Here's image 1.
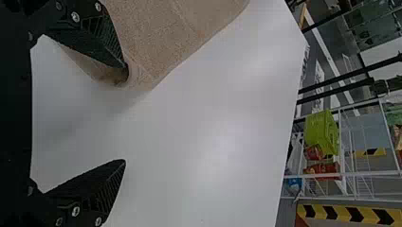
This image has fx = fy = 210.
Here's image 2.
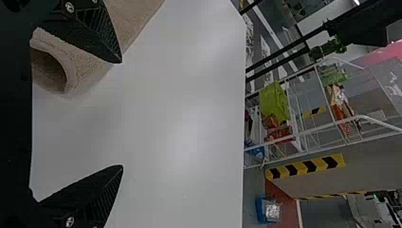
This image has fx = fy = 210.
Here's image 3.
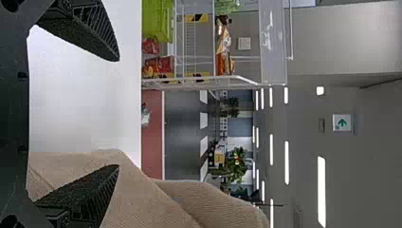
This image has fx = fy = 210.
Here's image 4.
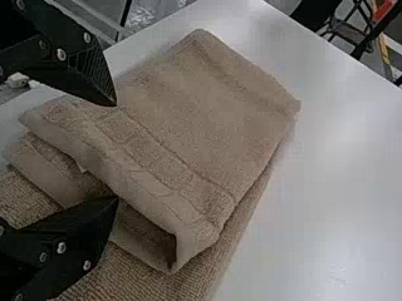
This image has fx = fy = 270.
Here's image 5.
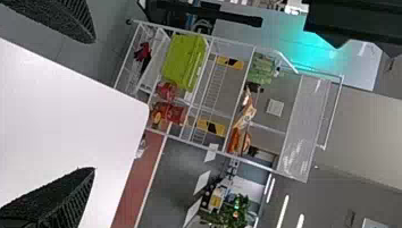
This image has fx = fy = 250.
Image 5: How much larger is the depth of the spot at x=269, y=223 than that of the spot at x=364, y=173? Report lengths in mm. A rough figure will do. 7452
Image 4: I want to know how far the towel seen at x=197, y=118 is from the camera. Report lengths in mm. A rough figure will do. 281
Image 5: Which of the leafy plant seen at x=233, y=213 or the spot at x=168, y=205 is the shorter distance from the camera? spot at x=168, y=205
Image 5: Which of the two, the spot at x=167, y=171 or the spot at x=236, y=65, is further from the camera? spot at x=167, y=171
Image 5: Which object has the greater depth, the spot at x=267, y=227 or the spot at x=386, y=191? spot at x=267, y=227
